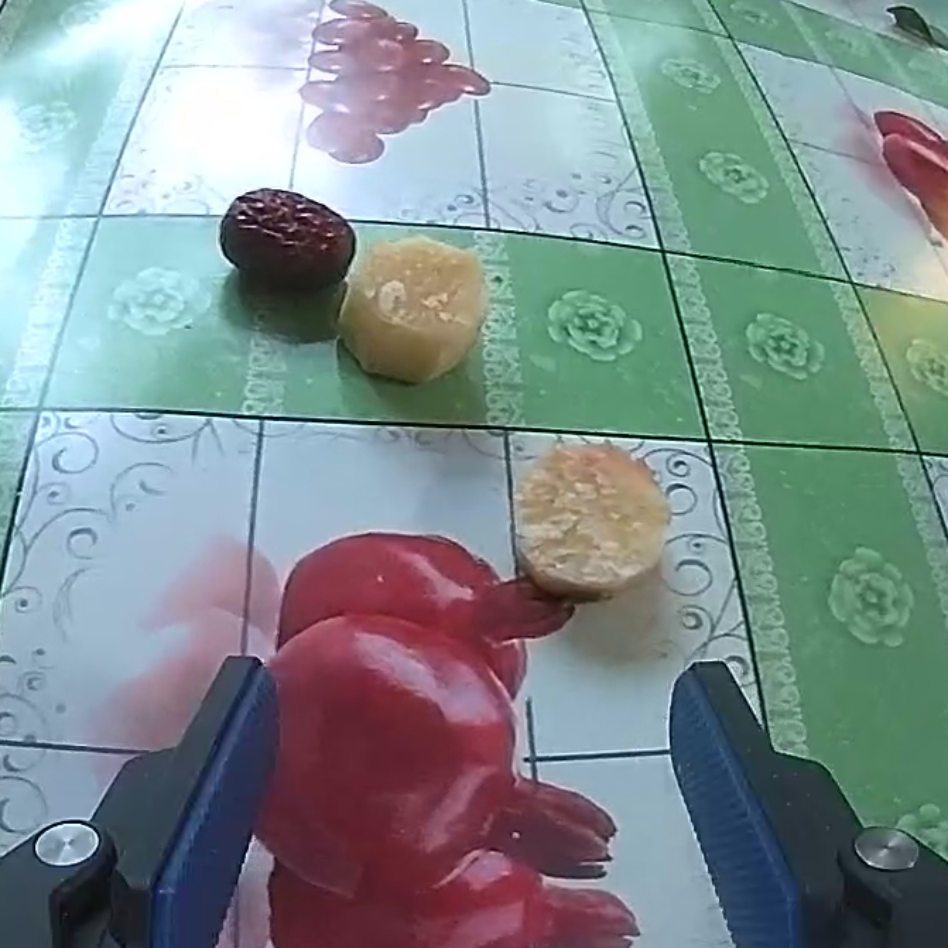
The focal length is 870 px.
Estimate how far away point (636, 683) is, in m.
0.153
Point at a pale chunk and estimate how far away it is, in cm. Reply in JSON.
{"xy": [414, 305], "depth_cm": 16.6}
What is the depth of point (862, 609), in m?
0.171
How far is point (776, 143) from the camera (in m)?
0.262
